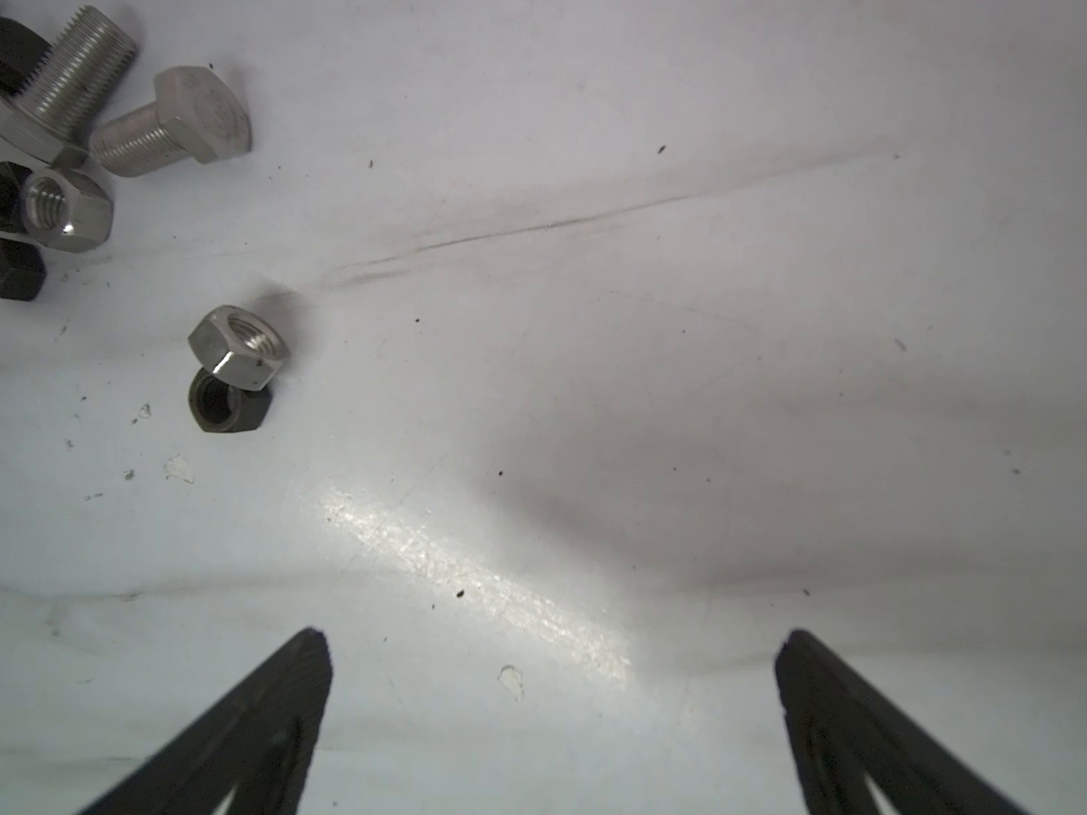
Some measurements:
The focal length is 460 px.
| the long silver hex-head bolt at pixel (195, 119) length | 5.0 centimetres |
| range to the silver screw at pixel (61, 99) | 15.6 centimetres |
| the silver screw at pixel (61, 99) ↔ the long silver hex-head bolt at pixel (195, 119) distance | 6.4 centimetres |
